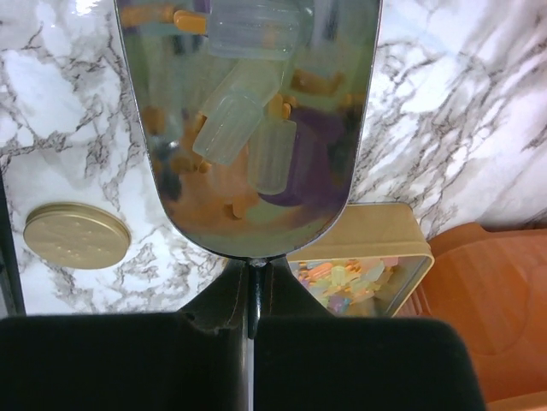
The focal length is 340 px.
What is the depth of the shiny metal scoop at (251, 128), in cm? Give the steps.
True size ≈ 6.4 cm
Edge pixels: (143, 128), (361, 128)
Apparent size = 361 - 143 = 218 px
Distance = focal length × true size / apparent size = 340 × 6.4 / 218 = 10.0 cm
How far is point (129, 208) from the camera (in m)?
0.284
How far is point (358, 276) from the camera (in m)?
0.373
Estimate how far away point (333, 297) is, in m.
0.410
